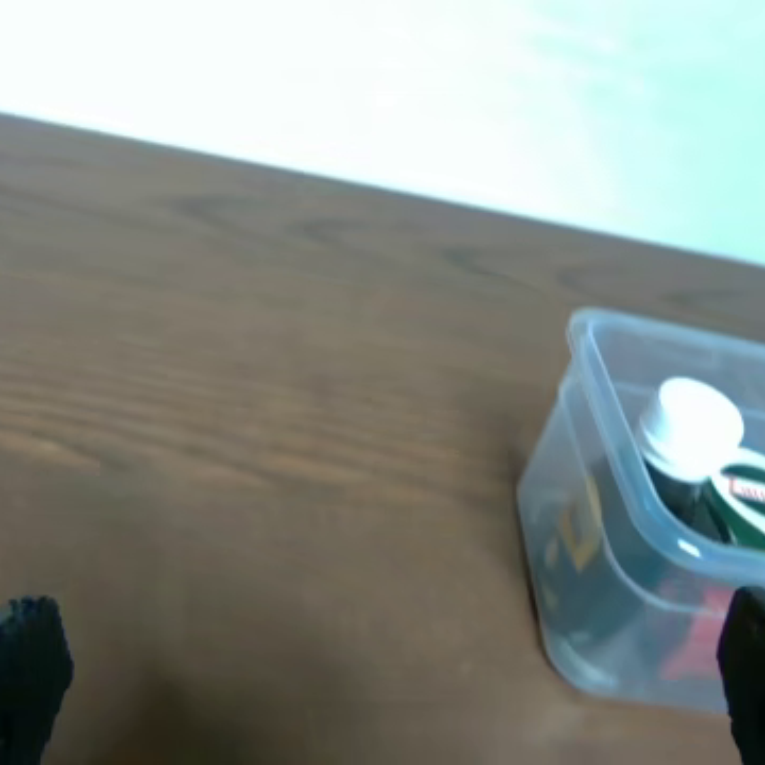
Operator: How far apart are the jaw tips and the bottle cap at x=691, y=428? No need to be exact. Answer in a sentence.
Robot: The bottle cap at x=691, y=428 is located 0.16 m from the end effector's fingertips.
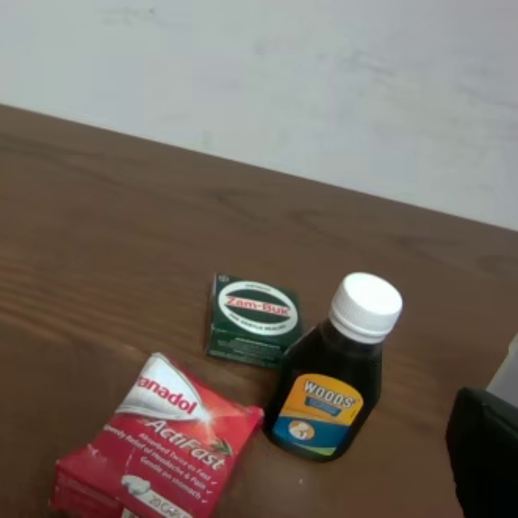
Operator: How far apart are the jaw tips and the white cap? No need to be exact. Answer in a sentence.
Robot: The white cap is located 0.16 m from the end effector's fingertips.
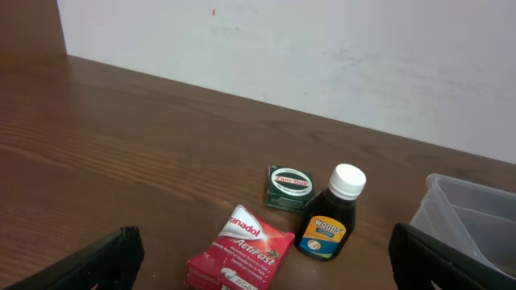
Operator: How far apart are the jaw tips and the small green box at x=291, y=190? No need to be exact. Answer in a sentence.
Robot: The small green box is located 0.24 m from the end effector's fingertips.
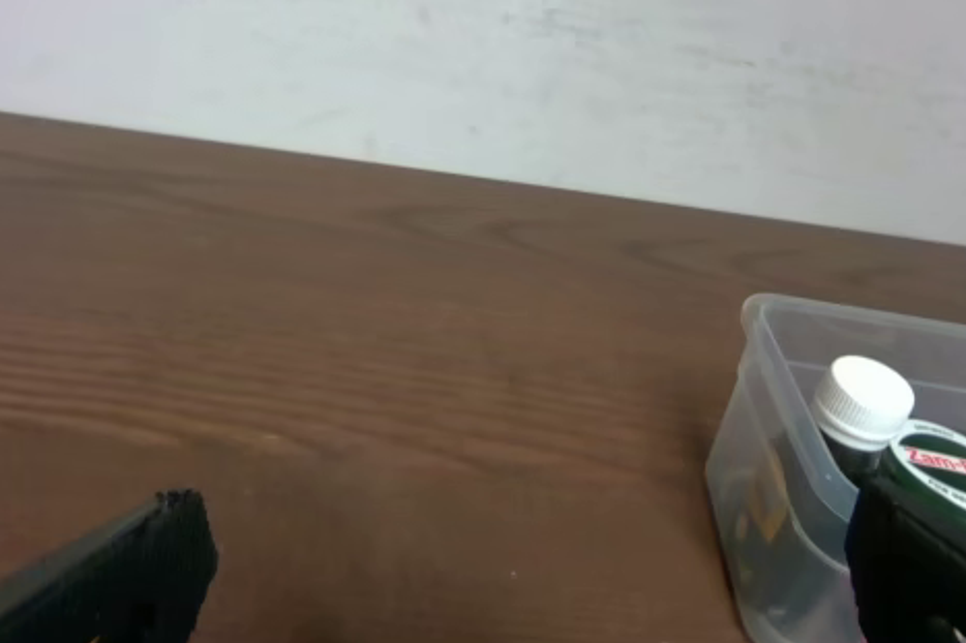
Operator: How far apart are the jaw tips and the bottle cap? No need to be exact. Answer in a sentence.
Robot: The bottle cap is located 0.18 m from the end effector's fingertips.
